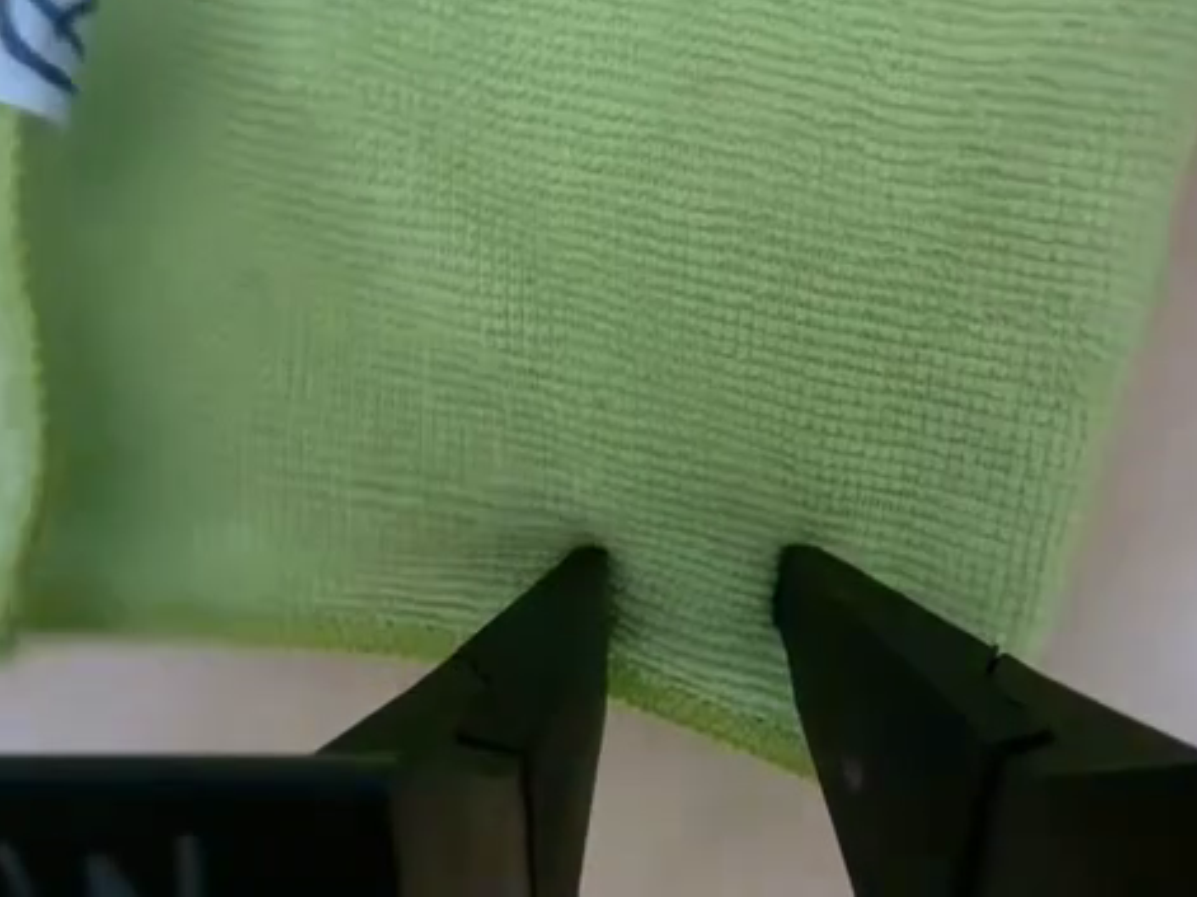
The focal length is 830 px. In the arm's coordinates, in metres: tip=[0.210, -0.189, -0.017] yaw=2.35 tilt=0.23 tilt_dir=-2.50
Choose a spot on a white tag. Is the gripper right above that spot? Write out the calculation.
White tag: at (29, 34)
Going straight down, the gripper lands at: (682, 590)
Gap right in the image ~ -0.076 m
Gap up in the image ~ 0.068 m
Image right, in the arm's axes = (cos(yaw), sin(yaw)) = (cos(2.35), sin(2.35)) = (-0.703, 0.711)
Image up, in the arm's axes = (-sin(yaw), cos(yaw)) = (-0.711, -0.703)
Move = gap right * image right + gap up * image up = -0.076 * (-0.703, 0.711) + 0.068 * (-0.711, -0.703) = (0.005, -0.102) m
New position = tip + move = (0.210, -0.189) + (0.005, -0.102) = (0.215, -0.291) m
Distance to move = sqrt(0.005**2 + (-0.102)**2) = 0.102 m
Lined up (within 0.02 m)? 0.102 >= 0.02, so no
